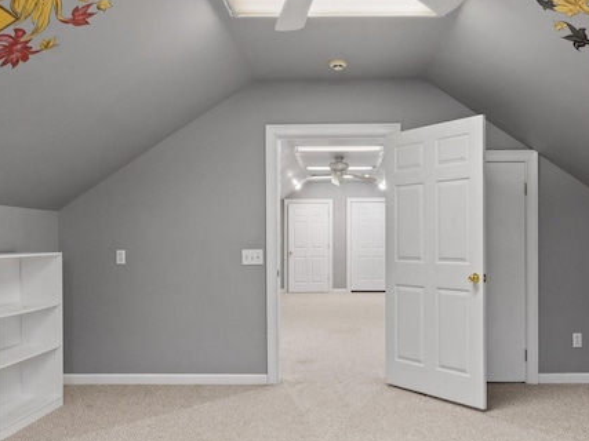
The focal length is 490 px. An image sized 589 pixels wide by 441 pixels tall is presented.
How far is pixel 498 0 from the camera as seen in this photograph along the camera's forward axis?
2.46 metres

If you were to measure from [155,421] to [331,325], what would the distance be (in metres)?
3.72

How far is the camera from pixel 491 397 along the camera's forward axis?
3.43 meters

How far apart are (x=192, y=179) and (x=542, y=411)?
317 cm

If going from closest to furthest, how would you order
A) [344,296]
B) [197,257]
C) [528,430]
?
1. [528,430]
2. [197,257]
3. [344,296]

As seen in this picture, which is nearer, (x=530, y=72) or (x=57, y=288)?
(x=530, y=72)

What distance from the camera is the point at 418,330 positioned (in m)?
3.61

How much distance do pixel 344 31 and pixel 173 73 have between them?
1134 millimetres

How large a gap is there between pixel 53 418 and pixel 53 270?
3.34ft

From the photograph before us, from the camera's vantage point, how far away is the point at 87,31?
2419mm

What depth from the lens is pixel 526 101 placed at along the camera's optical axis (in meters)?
3.18

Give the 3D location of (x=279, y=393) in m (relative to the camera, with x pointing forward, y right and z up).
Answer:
(3.72, -0.11, -1.34)

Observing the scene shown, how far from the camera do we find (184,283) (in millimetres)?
4122

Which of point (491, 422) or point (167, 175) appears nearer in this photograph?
point (491, 422)

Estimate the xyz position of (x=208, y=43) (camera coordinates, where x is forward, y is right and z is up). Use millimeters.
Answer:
(3206, -527, 1111)

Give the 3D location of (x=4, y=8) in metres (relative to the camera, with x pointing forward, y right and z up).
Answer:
(1.96, -1.06, 0.78)

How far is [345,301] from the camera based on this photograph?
9.38 meters

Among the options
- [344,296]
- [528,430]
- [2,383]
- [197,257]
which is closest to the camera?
[528,430]

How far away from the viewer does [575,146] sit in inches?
128

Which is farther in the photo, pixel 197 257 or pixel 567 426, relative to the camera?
pixel 197 257

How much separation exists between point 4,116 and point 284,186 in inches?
305

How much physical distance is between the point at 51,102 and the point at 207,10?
0.98 metres

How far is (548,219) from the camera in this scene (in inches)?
149
